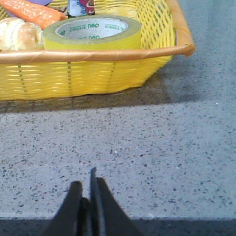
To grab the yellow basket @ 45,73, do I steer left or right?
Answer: Left
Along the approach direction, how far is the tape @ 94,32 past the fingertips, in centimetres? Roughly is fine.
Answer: 28 centimetres
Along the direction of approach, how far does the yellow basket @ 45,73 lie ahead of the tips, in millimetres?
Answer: 180 millimetres
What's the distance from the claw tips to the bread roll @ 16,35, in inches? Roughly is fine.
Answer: 13 inches
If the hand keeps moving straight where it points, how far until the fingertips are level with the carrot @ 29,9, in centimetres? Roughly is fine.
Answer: 37 centimetres
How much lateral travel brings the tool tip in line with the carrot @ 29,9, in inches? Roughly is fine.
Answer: Left 3 inches
